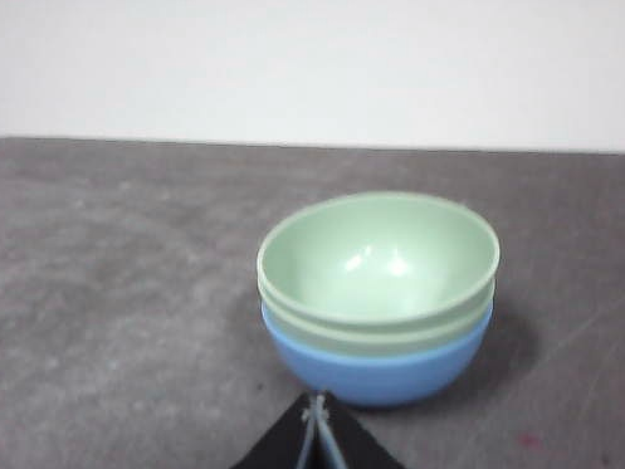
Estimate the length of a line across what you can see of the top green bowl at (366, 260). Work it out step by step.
Physical size ≈ 12.8 cm
Edge pixels: (257, 261), (497, 261)
Size in pixels = 497 - 257 = 240 px
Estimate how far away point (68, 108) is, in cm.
86.6
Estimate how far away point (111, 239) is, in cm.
57.7
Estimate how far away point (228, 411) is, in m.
0.342
